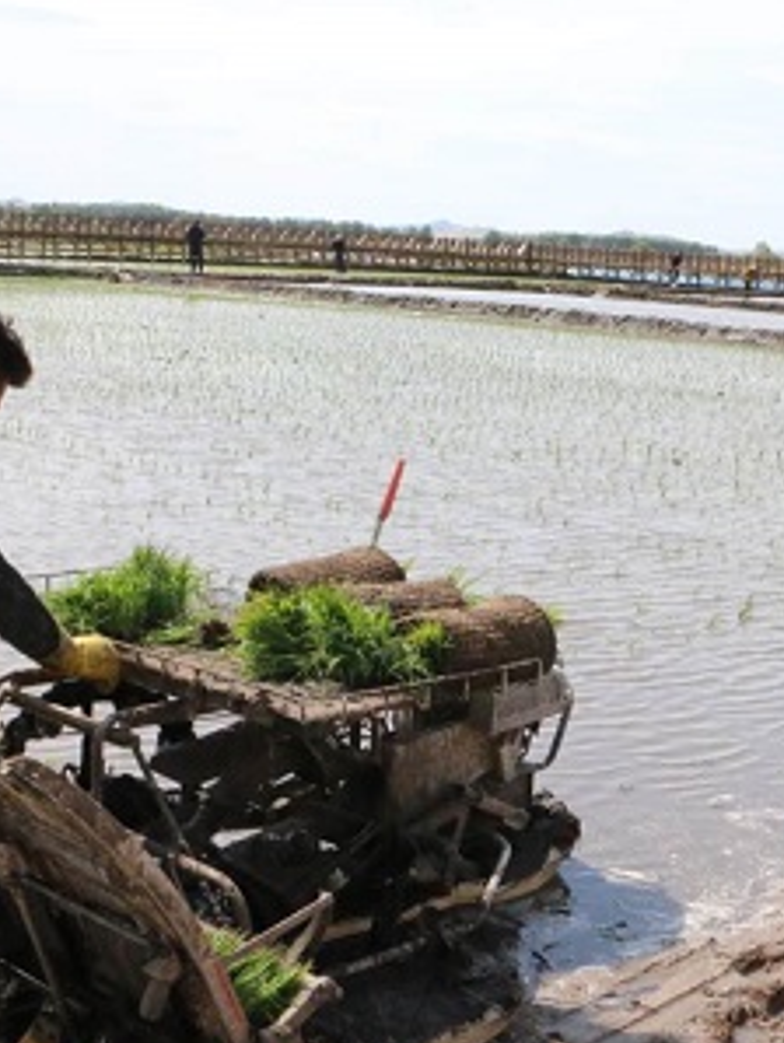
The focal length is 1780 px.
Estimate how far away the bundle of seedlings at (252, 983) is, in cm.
431.2
